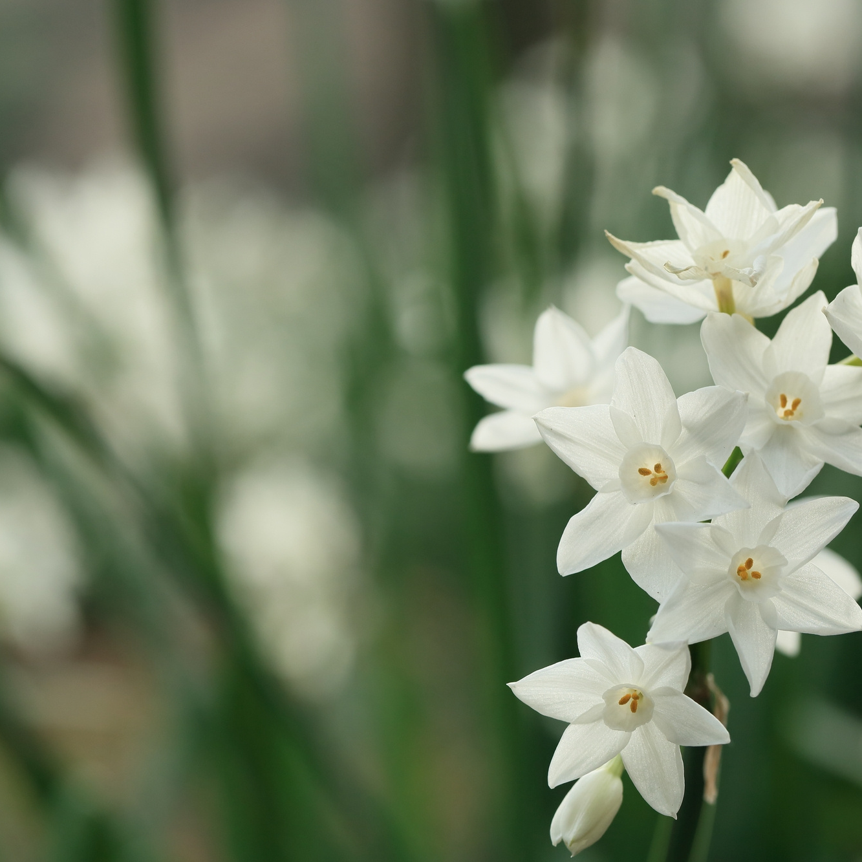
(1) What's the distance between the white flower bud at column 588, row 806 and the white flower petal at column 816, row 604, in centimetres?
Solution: The white flower bud at column 588, row 806 and the white flower petal at column 816, row 604 are 4.6 centimetres apart.
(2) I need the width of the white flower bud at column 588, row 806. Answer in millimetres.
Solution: Side to side, the width of the white flower bud at column 588, row 806 is about 8 millimetres.
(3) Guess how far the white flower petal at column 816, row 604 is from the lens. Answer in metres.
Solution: The white flower petal at column 816, row 604 is at a depth of 0.159 metres.
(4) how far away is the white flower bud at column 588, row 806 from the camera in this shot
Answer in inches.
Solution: Looking through the camera, the white flower bud at column 588, row 806 is about 6.7 inches away.
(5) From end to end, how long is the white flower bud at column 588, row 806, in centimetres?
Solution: The estimated length of the white flower bud at column 588, row 806 is 1.7 centimetres.
